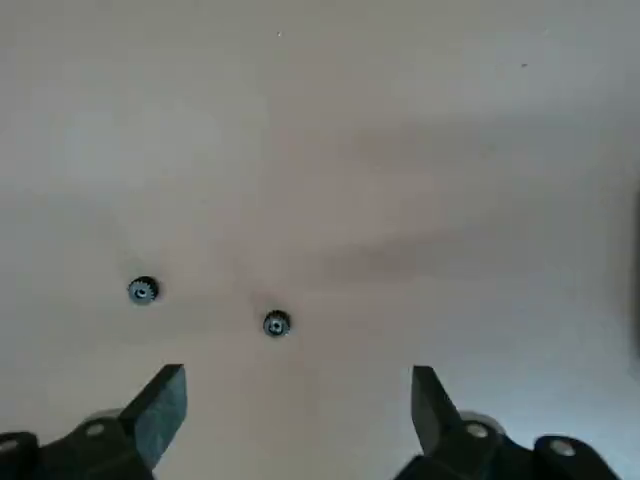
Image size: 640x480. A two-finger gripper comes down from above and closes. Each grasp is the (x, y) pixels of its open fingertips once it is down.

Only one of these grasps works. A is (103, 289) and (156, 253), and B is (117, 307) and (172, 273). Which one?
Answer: B

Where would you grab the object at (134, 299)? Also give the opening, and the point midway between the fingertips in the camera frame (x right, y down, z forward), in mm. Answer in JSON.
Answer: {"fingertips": [[124, 270], [164, 309]], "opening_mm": 43, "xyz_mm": [-142, 36, 309]}

